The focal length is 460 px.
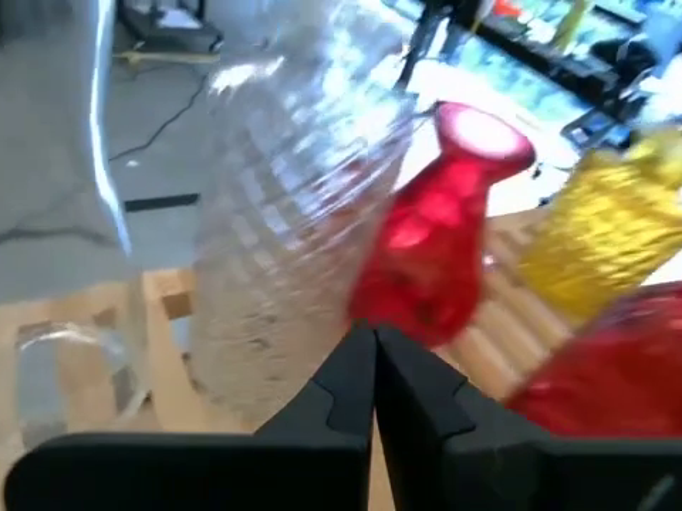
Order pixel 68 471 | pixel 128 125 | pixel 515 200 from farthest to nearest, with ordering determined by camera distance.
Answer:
pixel 128 125 → pixel 515 200 → pixel 68 471

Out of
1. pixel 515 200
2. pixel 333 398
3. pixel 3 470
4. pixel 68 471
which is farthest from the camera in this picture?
pixel 515 200

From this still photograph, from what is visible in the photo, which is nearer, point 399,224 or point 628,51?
point 399,224

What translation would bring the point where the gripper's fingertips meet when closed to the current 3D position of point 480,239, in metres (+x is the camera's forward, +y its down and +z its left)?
(0.079, -0.027, -0.050)

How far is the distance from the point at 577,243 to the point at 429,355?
0.647 feet

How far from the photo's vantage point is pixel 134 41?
267.4cm

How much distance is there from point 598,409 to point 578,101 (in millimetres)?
1986

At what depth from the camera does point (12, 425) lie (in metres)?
0.137

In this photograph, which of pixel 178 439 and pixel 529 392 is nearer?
pixel 178 439

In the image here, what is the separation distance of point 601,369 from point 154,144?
2.166 meters

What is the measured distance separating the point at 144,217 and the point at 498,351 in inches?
65.39

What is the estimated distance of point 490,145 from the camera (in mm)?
169

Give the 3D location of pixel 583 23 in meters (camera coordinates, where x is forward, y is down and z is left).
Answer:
(1.825, -0.911, -0.948)

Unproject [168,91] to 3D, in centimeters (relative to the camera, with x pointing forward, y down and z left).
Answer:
(241.3, -87.2, 91.9)

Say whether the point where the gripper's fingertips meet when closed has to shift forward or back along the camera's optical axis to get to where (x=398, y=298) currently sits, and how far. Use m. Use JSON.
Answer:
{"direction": "forward", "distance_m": 0.083}

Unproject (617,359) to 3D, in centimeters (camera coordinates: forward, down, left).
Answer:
(14.3, 3.2, -8.5)

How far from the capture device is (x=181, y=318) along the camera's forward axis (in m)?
0.189

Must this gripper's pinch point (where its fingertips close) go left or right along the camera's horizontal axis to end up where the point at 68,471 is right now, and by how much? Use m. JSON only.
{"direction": "left", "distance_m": 0.027}

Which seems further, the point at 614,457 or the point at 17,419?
the point at 17,419

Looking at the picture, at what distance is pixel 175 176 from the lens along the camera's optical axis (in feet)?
6.243

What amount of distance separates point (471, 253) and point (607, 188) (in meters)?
0.100

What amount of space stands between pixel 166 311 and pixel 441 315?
0.375 feet

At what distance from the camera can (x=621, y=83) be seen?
181.0cm

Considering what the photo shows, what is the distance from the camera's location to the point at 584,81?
1778 millimetres

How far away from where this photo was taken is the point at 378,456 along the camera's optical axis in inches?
6.75

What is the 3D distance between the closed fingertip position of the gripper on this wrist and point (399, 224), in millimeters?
85

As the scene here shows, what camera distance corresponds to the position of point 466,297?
0.633 ft
